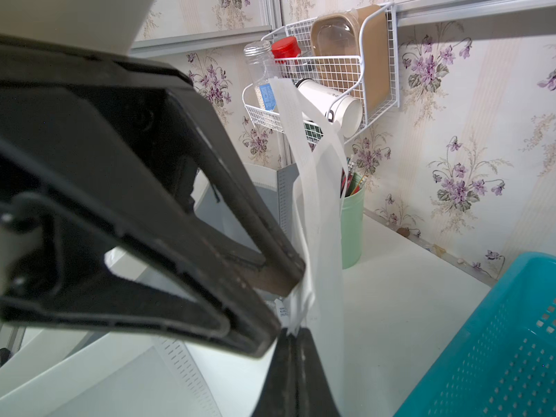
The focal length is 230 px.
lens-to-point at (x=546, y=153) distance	30.5 centimetres.
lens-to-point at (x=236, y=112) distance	69.6 centimetres.
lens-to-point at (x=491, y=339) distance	26.2 centimetres.
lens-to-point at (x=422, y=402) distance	19.5 centimetres.
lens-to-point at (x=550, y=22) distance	26.5 centimetres.
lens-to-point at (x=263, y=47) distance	46.4 centimetres.
